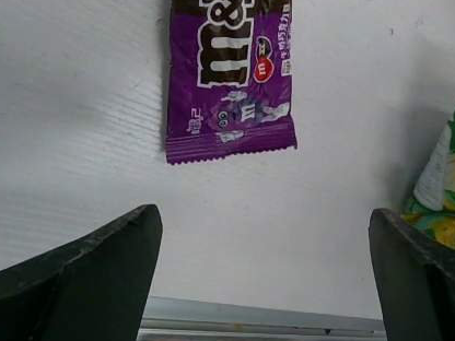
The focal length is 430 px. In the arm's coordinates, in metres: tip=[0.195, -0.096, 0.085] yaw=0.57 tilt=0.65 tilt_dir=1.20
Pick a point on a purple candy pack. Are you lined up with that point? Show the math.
Purple candy pack: at (229, 104)
Going straight down, the gripper lands at: (194, 145)
Gap right in the image ≈ 0.016 m
Gap up in the image ≈ 0.019 m
Image right, in the arm's axes = (cos(yaw), sin(yaw)) = (cos(0.57), sin(0.57)) = (0.842, 0.540)
Image up, in the arm's axes = (-sin(yaw), cos(yaw)) = (-0.540, 0.842)
Move = gap right × image right + gap up × image up = 0.016 × (0.842, 0.540) + 0.019 × (-0.540, 0.842) = (0.003, 0.025) m
Target = tip + move = (0.195, -0.096) + (0.003, 0.025) = (0.198, -0.071) m
Distance to move = √(0.003² + 0.025²) = 0.025 m
Lined up (within 0.02 m)? 0.025 ≥ 0.02, so no
